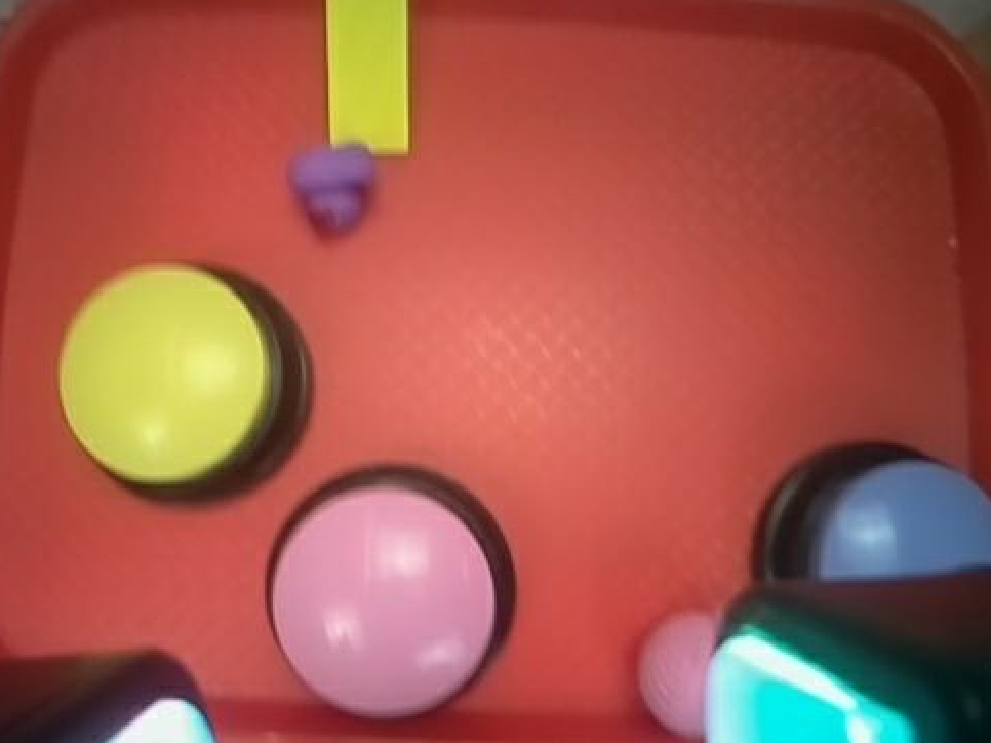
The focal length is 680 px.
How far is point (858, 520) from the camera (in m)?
0.211
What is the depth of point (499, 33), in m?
0.255
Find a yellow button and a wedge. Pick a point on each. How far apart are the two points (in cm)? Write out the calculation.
Yellow button: pixel (167, 374), depth ≈ 20.9 cm
Wedge: pixel (368, 54), depth ≈ 23.9 cm
Difference in the image plane ≈ 13.3 cm
Depth difference = 23.9 − 20.9 = 3.0 cm
Total distance = √(difference in the image plane² + depth difference²) = √(13.3² + 3.0²) = 13.6 cm
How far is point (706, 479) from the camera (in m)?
0.243
